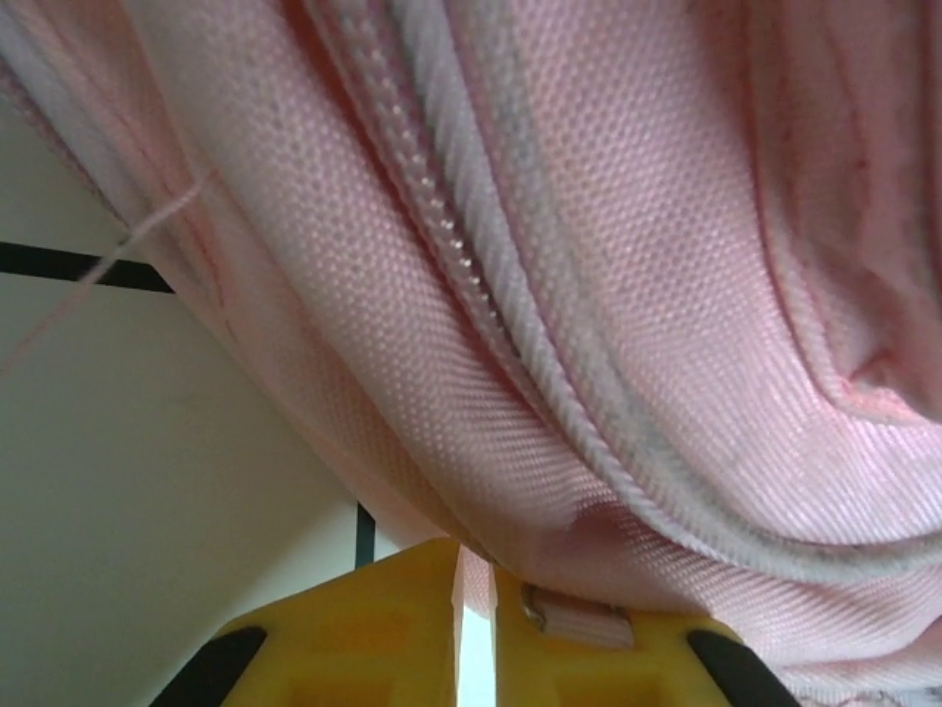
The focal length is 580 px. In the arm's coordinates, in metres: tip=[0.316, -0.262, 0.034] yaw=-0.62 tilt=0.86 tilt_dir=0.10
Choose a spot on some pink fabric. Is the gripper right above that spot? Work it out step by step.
Pink fabric: at (786, 408)
Going straight down, the gripper lands at: (398, 542)
Gap right in the image ≈ 0.002 m
Gap up in the image ≈ 0.028 m
Image right, in the arm's axes = (cos(yaw), sin(yaw)) = (cos(-0.62), sin(-0.62)) = (0.814, -0.581)
Image up, in the arm's axes = (-sin(yaw), cos(yaw)) = (0.581, 0.814)
Move = gap right × image right + gap up × image up = 0.002 × (0.814, -0.581) + 0.028 × (0.581, 0.814) = (0.018, 0.022) m
New position = tip + move = (0.316, -0.262) + (0.018, 0.022) = (0.334, -0.240) m
Distance to move = √(0.018² + 0.022²) = 0.028 m
Lined up (within 0.02 m)? 0.028 ≥ 0.02, so no
